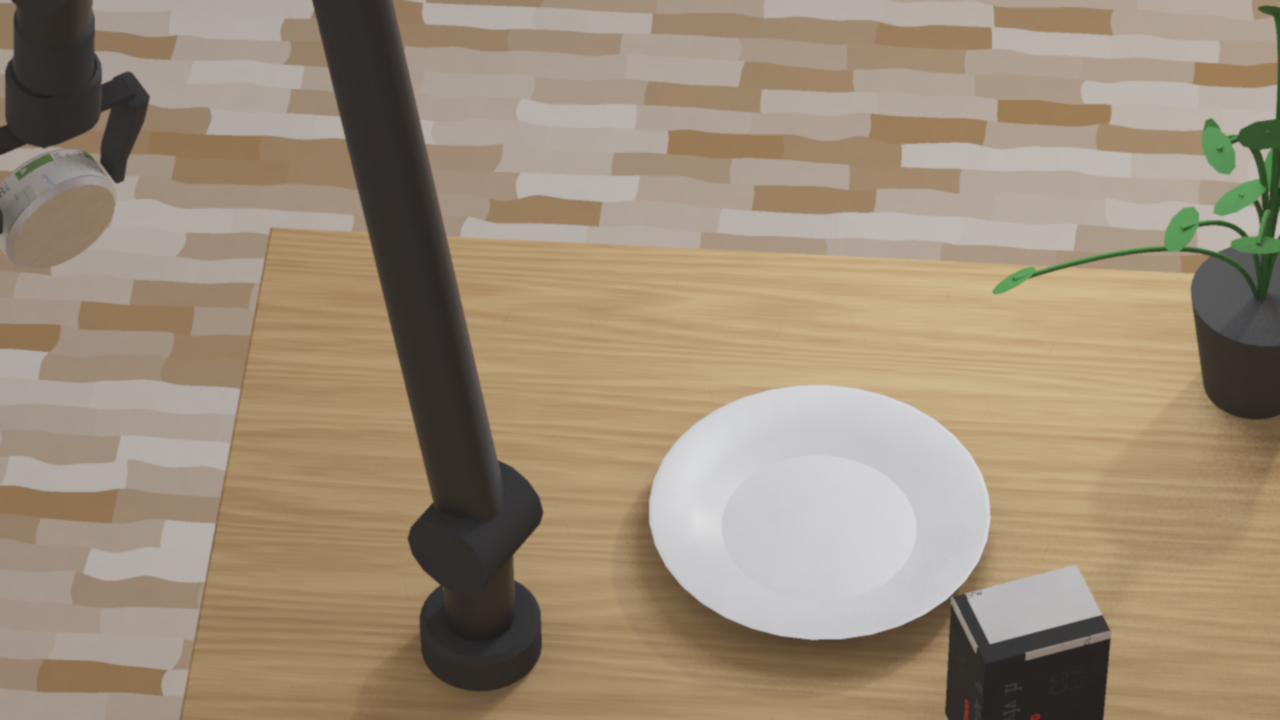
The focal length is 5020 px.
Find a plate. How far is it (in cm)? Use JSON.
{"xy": [819, 512], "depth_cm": 348.1}
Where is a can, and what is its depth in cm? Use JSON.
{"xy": [54, 208], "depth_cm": 332.5}
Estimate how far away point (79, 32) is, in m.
3.187
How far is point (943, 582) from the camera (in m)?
3.416
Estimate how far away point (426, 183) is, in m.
3.106
